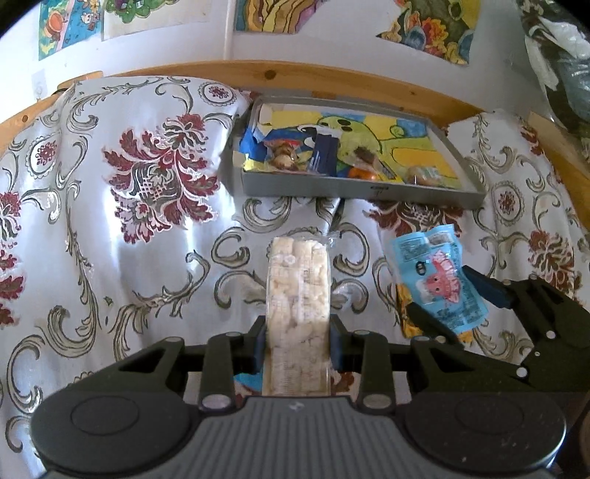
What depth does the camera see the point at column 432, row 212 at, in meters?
0.339 meters
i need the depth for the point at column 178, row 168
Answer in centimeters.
30.3 centimeters
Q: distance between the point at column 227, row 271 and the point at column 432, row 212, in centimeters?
27.5 centimeters
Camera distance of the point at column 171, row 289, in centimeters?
24.9 centimeters
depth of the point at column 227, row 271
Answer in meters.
0.270 meters
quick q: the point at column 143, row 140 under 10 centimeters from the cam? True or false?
false
